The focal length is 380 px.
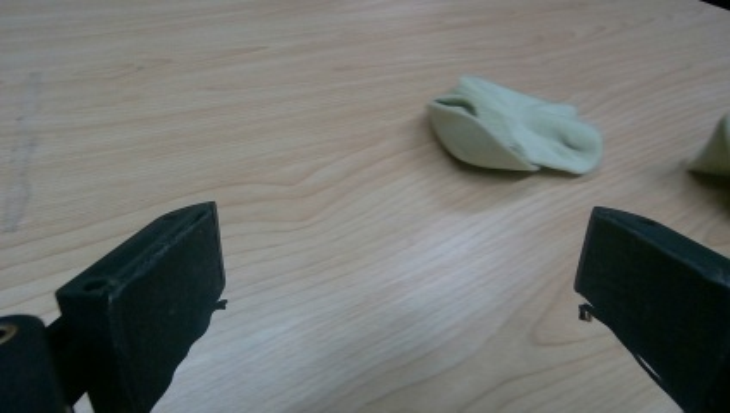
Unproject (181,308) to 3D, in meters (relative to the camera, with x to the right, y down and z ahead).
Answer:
(-0.036, 0.020, 0.073)

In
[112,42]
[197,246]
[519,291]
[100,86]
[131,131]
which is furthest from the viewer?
[112,42]

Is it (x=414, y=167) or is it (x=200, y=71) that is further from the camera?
(x=200, y=71)

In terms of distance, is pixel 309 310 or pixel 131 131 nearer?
pixel 309 310

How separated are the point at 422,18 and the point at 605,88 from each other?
18.2cm

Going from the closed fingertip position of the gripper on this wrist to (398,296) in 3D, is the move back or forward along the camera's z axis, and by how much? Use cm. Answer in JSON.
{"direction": "forward", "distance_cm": 3.7}

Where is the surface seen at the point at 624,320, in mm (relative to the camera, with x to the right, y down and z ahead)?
(55, 24, 78)

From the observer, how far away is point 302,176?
0.20 metres

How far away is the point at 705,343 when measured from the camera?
62 mm

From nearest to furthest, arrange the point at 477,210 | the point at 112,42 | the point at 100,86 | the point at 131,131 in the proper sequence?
the point at 477,210 < the point at 131,131 < the point at 100,86 < the point at 112,42

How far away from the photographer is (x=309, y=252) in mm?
162

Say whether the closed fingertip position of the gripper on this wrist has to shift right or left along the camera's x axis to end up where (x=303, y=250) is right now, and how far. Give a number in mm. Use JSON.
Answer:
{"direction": "left", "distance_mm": 36}

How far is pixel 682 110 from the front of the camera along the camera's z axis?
10.78 inches

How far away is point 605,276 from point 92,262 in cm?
17.9

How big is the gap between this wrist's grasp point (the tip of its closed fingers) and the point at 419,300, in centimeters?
4.8

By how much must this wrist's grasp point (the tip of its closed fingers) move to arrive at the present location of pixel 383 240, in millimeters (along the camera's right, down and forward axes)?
(-1, 8, 56)

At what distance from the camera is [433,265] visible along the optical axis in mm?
162

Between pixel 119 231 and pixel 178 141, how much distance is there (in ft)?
0.22

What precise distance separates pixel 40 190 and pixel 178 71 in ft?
0.42

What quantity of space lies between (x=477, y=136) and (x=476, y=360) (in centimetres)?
10.6

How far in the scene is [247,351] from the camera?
0.428 feet

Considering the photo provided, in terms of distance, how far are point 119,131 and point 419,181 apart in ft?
0.57

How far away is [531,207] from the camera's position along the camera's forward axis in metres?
0.19

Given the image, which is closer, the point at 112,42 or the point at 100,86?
the point at 100,86

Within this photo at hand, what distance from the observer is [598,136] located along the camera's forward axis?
213mm

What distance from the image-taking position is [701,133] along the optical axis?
25.4cm

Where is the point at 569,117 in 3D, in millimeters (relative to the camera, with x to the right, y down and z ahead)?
(126, -55, 229)
